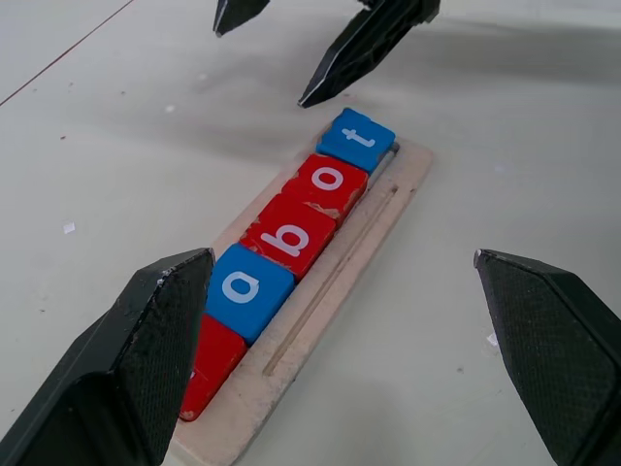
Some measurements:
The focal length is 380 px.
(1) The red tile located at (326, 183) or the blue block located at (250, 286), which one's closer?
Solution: The blue block
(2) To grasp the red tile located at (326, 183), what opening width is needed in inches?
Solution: ~1.2 inches
